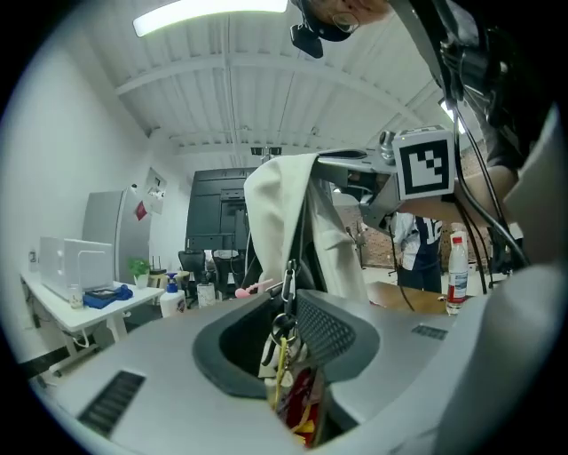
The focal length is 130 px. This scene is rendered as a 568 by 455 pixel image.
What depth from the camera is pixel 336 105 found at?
65.37 inches

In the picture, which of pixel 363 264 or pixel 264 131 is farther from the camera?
pixel 363 264

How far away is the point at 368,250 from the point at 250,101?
5.846 m

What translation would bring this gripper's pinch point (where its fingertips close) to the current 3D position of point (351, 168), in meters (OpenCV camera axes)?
(0.080, -0.127, 0.046)

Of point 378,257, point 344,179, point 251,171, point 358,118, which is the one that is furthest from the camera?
point 378,257

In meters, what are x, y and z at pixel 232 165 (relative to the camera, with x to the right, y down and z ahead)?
(-1.344, -1.531, 3.165)

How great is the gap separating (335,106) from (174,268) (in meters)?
4.062

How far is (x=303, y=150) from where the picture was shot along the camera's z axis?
2.747m

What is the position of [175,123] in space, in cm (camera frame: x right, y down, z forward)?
(-187.5, -174.3, 158.8)

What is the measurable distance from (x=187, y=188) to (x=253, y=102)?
2529 mm

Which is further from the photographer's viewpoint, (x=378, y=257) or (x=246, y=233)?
(x=378, y=257)

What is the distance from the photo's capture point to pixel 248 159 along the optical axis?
9.857 ft

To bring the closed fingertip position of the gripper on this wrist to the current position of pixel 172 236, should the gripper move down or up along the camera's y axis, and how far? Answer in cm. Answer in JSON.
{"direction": "down", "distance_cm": 17.3}

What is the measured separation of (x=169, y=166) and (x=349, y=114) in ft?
11.288

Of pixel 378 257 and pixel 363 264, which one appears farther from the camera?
pixel 363 264

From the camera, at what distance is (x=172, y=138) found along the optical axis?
1850 millimetres

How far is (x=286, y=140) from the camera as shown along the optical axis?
2528mm

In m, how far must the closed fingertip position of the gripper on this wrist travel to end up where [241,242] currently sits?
0.925

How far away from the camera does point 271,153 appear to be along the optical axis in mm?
1116

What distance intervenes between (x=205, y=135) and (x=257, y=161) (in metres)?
1.364

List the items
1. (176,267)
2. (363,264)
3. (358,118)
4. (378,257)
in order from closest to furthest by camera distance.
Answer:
1. (358,118)
2. (176,267)
3. (378,257)
4. (363,264)

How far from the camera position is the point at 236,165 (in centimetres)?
320.3

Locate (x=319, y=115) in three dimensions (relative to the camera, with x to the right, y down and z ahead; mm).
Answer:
(599, -1897, 1891)

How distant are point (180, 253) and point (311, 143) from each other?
11.235 ft

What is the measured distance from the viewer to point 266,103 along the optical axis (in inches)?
64.46

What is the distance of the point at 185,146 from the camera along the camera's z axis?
2.173 metres

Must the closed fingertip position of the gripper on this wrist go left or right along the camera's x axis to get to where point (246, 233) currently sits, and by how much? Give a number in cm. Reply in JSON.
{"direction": "left", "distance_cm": 29.4}
